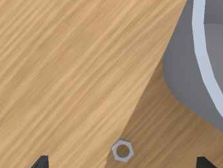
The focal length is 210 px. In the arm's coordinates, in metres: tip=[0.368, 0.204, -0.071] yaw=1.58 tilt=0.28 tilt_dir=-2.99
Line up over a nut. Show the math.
Nut: at (126, 156)
Spot straight below the gripper: (120, 151)
Error right in the picture ≈ 0.003 m
Error up in the picture ≈ -0.001 m
Picture right, in the arm's axes = (cos(yaw), sin(yaw)) = (cos(1.58), sin(1.58)) = (-0.009, 1.000)
Picture up, in the arm's axes = (-sin(yaw), cos(yaw)) = (-1.000, -0.009)
Move = error right × picture right + error up × picture up = 0.003 × (-0.009, 1.000) + (-0.001) × (-1.000, -0.009) = (0.001, 0.003) m
Target = tip + move = (0.368, 0.204) + (0.001, 0.003) = (0.369, 0.207) m
Length of the move = √(0.001² + 0.003²) = 0.003 m
Lined up already (within 0.02 m)? 0.003 < 0.02, so yes
